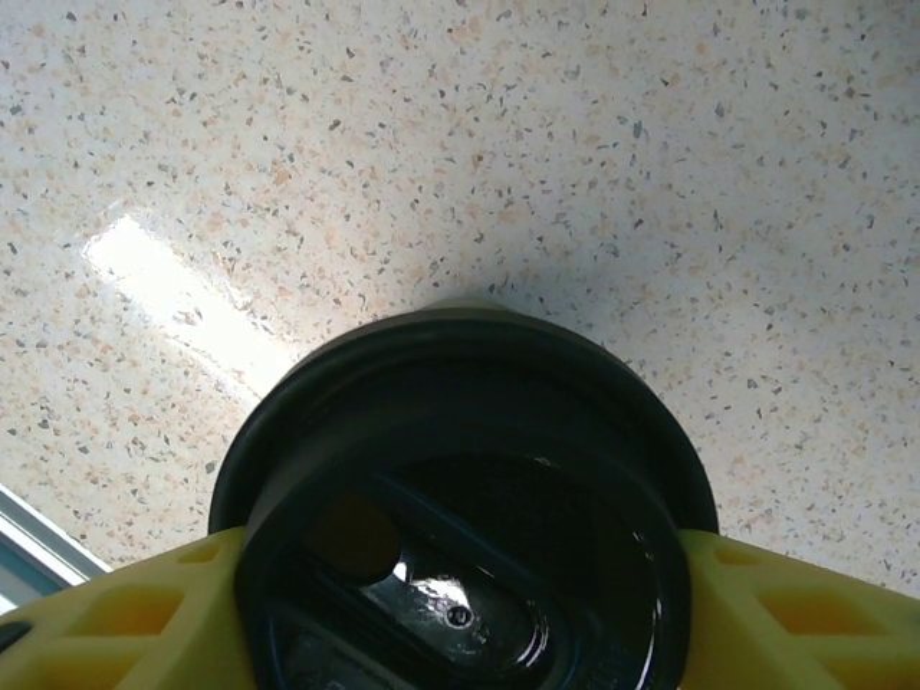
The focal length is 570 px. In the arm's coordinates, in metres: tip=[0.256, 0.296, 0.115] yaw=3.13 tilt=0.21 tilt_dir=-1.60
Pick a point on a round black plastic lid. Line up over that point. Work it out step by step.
Round black plastic lid: at (460, 431)
Where the gripper would land: (470, 559)
Error right in the image ≈ -0.001 m
Error up in the image ≈ 0.028 m
Image right, in the arm's axes = (cos(yaw), sin(yaw)) = (cos(3.13), sin(3.13)) = (-1.000, 0.012)
Image up, in the arm's axes = (-sin(yaw), cos(yaw)) = (-0.012, -1.000)
Move = error right · image right + error up · image up = -0.001 · (-1.000, 0.012) + 0.028 · (-0.012, -1.000) = (0.001, -0.028) m
Target = tip + move = (0.256, 0.296) + (0.001, -0.028) = (0.257, 0.268) m
Length of the move = √(0.001² + (-0.028)²) = 0.028 m
Already lined up (within 0.02 m)? 0.028 ≥ 0.02, so no
